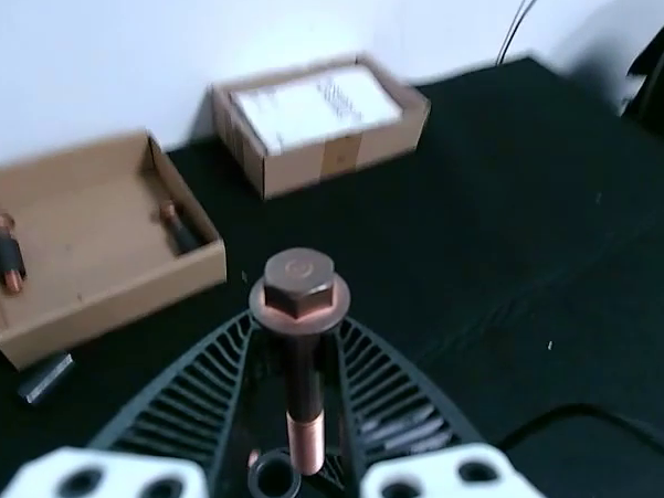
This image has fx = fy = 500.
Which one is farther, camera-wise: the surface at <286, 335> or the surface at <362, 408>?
the surface at <286, 335>
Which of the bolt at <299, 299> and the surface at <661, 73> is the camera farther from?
the surface at <661, 73>
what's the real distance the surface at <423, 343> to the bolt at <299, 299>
11.4 inches
